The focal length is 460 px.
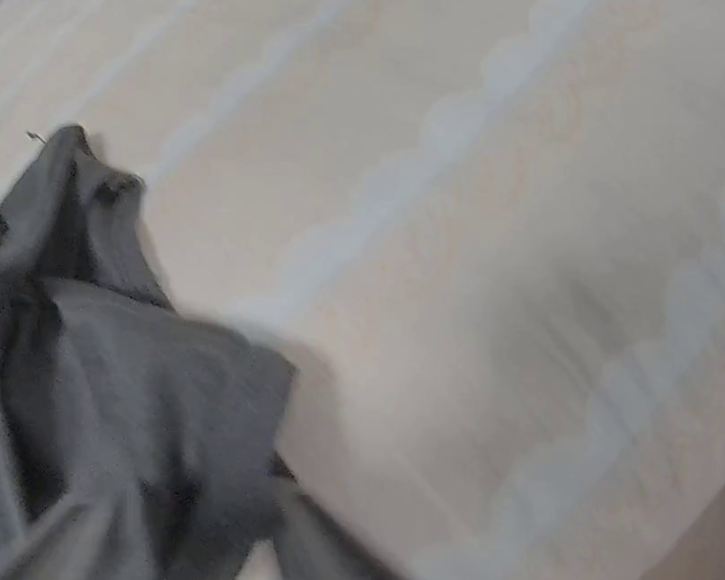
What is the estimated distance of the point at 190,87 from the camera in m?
0.167

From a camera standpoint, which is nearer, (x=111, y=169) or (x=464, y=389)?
(x=464, y=389)

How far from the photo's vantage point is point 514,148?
0.416 feet

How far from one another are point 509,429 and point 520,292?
0.031m

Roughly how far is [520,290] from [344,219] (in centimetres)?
4.9

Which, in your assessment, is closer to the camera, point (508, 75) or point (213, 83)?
point (508, 75)

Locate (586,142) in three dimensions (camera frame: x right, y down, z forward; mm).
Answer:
(61, -36, 122)

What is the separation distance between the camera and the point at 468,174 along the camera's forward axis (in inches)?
5.01

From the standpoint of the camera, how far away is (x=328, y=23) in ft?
0.534

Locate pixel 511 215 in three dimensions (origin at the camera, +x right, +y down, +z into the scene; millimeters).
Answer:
(38, -18, 121)

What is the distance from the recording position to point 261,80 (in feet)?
0.521

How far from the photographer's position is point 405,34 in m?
0.151

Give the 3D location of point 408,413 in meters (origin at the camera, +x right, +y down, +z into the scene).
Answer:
(0.011, 0.027, 0.109)

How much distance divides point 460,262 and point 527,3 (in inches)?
3.78

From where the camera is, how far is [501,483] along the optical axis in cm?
10.1

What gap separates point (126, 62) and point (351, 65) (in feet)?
0.384

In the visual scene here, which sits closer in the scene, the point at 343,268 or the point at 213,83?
the point at 343,268

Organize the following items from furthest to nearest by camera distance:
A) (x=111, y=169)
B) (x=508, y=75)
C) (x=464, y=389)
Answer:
(x=111, y=169) → (x=508, y=75) → (x=464, y=389)

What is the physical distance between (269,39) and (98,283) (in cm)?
11.6

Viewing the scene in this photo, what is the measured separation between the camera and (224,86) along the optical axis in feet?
0.534

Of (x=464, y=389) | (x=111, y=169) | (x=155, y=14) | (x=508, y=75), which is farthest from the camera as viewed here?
(x=155, y=14)

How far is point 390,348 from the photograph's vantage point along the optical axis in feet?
0.377

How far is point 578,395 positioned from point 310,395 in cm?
6.0
